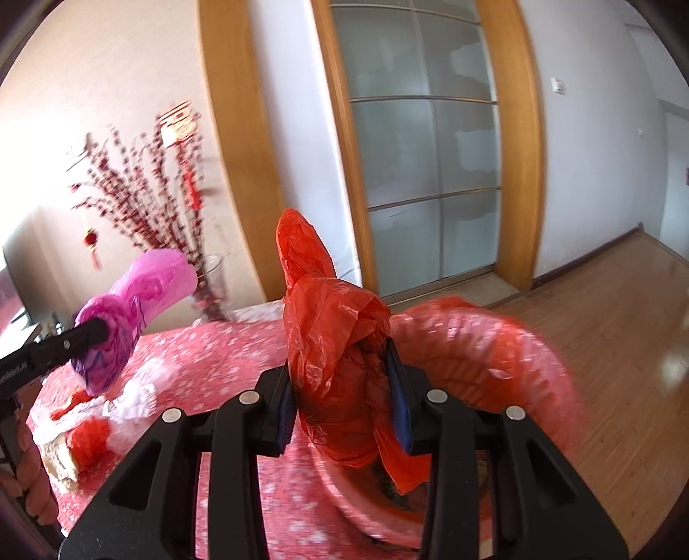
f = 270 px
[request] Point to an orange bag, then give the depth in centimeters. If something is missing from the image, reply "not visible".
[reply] [340, 366], 8.8 cm
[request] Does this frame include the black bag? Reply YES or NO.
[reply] NO
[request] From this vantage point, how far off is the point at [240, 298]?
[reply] The point at [240, 298] has a depth from the camera of 94.9 cm.
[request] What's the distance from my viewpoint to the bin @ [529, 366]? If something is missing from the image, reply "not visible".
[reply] The bin @ [529, 366] appears at a camera distance of 25.6 cm.
